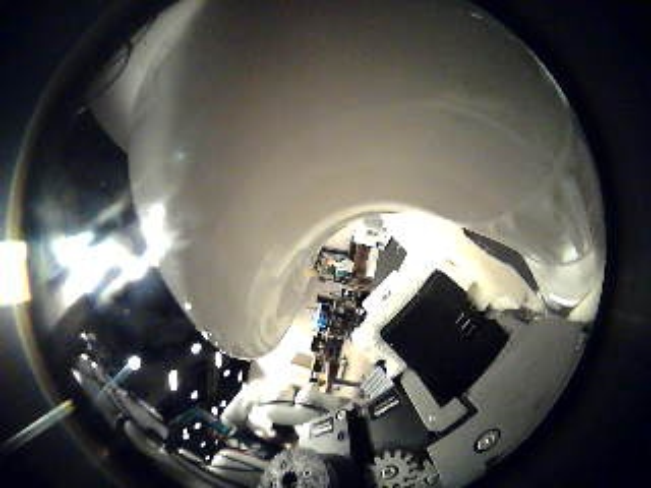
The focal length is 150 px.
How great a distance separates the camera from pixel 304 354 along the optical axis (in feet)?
14.479

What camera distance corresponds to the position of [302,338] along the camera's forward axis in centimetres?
473.4

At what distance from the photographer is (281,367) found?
4.195 m

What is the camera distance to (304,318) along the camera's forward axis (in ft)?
16.591

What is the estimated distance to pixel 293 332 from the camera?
15.890ft

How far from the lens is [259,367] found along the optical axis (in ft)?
13.771

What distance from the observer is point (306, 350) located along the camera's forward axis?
14.737 feet

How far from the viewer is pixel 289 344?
463.7 cm

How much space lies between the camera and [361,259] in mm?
1681
